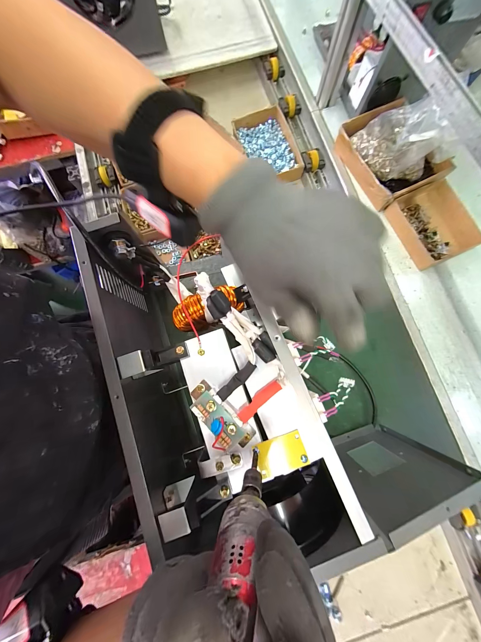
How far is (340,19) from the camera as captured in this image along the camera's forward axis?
1.554 ft

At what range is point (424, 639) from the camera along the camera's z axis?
458mm

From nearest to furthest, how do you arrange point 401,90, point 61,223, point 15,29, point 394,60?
1. point 15,29
2. point 394,60
3. point 401,90
4. point 61,223

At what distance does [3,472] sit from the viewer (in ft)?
0.469

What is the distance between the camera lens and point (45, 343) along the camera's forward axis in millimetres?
192

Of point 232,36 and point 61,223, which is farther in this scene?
point 61,223

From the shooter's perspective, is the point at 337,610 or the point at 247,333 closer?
the point at 247,333

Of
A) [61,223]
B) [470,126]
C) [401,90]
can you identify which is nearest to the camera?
[470,126]

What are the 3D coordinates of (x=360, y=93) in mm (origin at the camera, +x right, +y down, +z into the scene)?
(305, -577, 570)

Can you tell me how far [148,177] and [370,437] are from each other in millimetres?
525

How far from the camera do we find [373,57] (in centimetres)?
50.0

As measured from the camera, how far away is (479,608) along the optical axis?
1.512 ft

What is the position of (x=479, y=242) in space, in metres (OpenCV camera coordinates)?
(0.530, -0.174, 0.497)

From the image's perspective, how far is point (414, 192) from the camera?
1.739 ft

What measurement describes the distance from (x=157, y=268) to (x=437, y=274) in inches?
24.05

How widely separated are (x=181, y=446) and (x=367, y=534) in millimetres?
273

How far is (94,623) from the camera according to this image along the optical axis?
0.175m

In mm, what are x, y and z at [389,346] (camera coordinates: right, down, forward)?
(314, 53, 472)

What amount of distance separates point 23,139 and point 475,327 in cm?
120.2

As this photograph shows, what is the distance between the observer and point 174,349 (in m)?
0.282

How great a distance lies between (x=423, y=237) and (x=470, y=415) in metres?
0.395

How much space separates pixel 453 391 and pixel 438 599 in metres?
0.436

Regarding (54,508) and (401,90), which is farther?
(401,90)
